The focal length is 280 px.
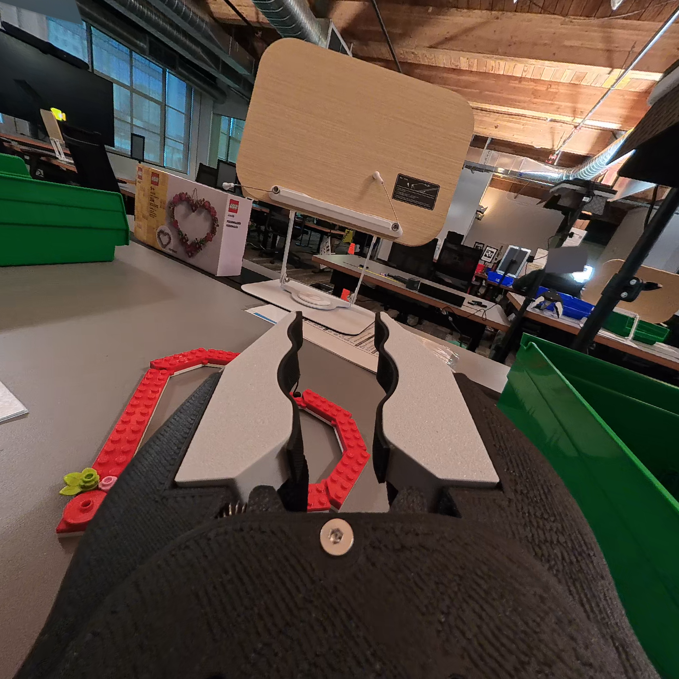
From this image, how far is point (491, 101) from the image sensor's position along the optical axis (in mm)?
4402

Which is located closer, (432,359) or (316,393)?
(432,359)

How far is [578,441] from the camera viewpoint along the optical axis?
168mm

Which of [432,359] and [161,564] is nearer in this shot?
[161,564]

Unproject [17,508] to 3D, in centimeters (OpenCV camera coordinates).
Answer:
(-15.1, 7.9, 13.3)

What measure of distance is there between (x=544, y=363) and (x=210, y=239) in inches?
20.28

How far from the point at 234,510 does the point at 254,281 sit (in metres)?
0.528

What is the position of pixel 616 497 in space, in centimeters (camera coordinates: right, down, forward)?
(12.7, 7.2, 13.0)

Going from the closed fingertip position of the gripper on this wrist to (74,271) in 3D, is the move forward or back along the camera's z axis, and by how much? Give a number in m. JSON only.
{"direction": "forward", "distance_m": 0.224}

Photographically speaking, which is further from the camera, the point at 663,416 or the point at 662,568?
the point at 663,416

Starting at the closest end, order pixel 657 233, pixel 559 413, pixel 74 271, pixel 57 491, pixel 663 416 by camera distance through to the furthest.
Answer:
pixel 57 491, pixel 559 413, pixel 663 416, pixel 74 271, pixel 657 233

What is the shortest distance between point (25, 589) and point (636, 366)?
6.570 feet

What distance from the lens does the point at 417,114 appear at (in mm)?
440

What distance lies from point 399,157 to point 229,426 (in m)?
0.498

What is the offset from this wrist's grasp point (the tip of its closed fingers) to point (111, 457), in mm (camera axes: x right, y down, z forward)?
(-128, 80, 7)

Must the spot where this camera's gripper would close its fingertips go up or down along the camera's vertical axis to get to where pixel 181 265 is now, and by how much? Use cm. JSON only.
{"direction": "up", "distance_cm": 12.4}

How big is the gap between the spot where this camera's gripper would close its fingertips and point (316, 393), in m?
0.125

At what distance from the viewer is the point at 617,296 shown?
43.8cm

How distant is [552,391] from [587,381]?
0.425 feet

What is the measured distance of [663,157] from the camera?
14.33 inches

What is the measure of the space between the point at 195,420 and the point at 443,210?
19.18 inches

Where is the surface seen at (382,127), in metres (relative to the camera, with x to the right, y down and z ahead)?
(0.067, -0.328, 0.442)

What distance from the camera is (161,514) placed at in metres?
0.057

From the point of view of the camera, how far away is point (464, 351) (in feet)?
1.717

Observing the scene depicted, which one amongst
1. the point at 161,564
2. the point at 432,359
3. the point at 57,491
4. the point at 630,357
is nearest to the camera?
the point at 161,564

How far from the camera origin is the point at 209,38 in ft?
14.784

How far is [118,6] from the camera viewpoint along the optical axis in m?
4.082
